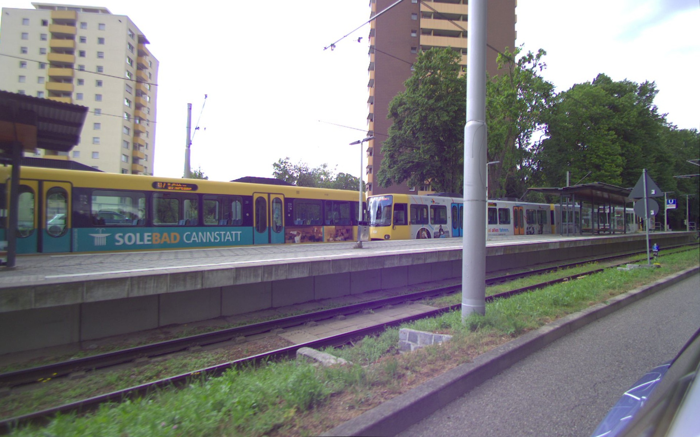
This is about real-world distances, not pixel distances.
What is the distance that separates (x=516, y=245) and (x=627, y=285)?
7.35 metres

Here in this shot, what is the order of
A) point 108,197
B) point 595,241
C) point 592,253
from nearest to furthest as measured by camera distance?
point 108,197, point 595,241, point 592,253

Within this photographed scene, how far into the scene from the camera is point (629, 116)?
46.6 metres

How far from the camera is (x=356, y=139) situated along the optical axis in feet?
45.8

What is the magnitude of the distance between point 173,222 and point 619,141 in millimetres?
52725

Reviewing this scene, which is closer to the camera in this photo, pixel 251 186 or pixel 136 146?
pixel 251 186

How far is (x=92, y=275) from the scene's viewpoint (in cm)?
590

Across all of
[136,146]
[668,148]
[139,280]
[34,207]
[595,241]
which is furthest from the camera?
[136,146]

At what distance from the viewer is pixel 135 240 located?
1184 cm

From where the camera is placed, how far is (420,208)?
24.2m

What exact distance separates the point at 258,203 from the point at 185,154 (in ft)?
12.7

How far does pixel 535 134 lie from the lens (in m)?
41.2

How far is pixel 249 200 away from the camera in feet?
47.2

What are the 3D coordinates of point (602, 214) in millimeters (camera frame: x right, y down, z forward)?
(20841, -4, 29283)

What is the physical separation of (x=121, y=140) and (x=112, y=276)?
79030 millimetres

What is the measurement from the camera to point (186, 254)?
1041 centimetres

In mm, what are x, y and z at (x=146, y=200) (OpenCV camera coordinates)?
(-6627, -456, 12063)

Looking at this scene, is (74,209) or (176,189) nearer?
(74,209)

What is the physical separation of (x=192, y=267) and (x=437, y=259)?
729 cm

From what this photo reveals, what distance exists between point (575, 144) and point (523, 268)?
147 feet

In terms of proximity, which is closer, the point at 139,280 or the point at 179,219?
the point at 139,280

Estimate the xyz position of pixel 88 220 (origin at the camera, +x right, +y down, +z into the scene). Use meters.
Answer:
(-7.85, 0.19, 11.06)

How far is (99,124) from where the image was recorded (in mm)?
71024
